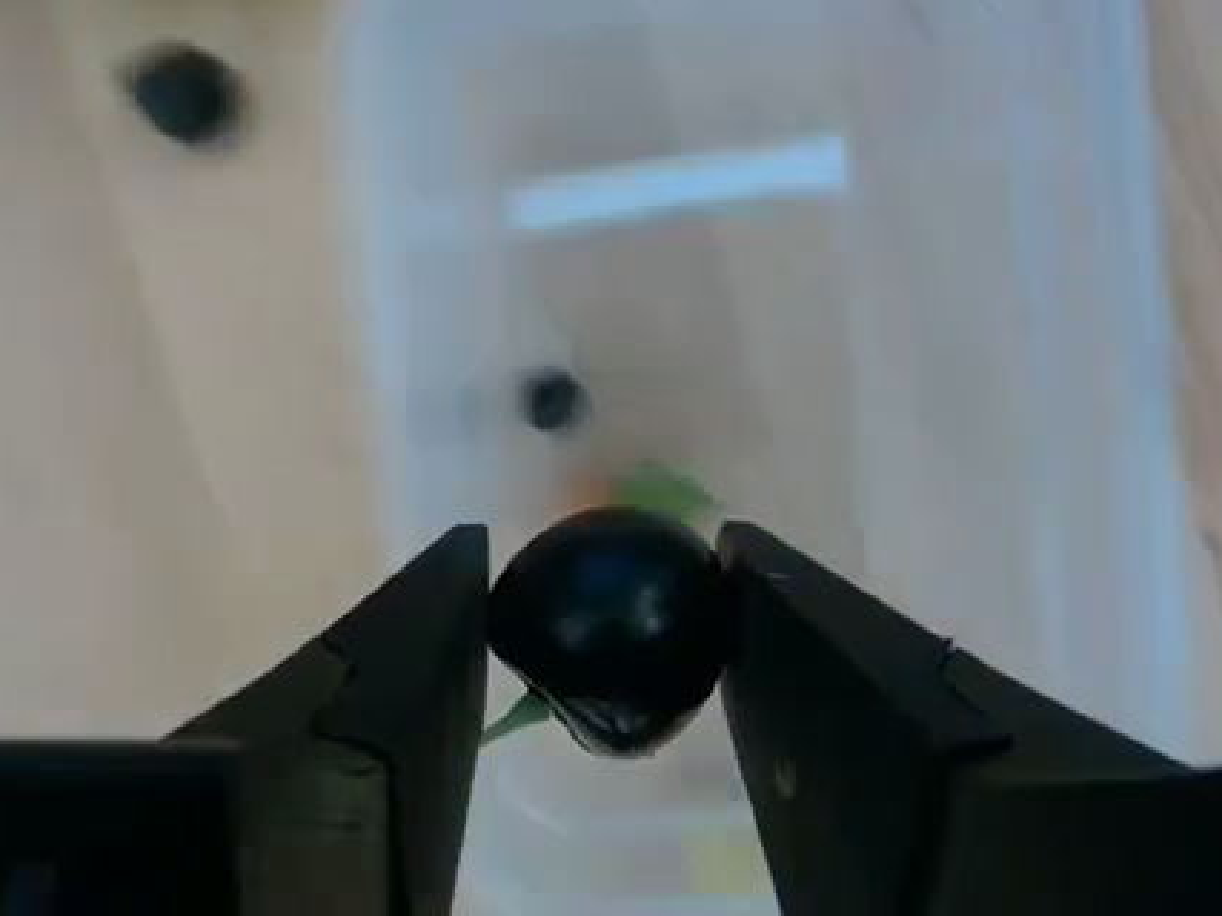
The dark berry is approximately 2 cm in width.
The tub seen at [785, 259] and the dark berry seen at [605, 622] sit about 16 cm from each other.
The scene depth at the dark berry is 9 cm.
